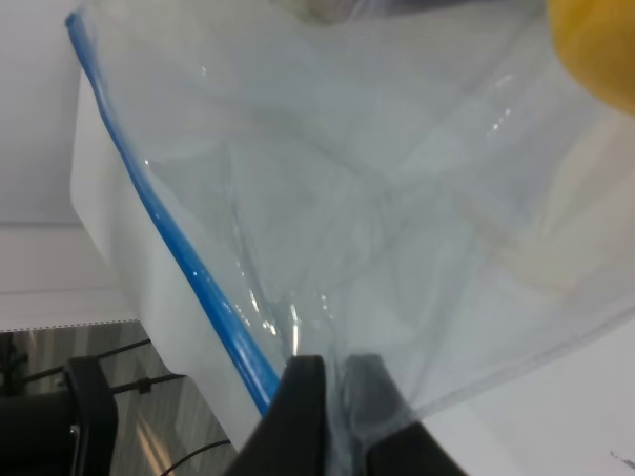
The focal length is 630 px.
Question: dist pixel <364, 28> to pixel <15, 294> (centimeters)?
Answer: around 76.2 centimeters

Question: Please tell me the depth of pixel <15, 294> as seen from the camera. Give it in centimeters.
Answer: around 92.6 centimeters

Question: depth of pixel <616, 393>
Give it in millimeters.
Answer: around 100 millimeters

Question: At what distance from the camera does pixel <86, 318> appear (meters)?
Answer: around 0.959 meters

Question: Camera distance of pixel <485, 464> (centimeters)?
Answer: around 27.4 centimeters

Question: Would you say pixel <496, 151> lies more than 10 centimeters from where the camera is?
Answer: yes

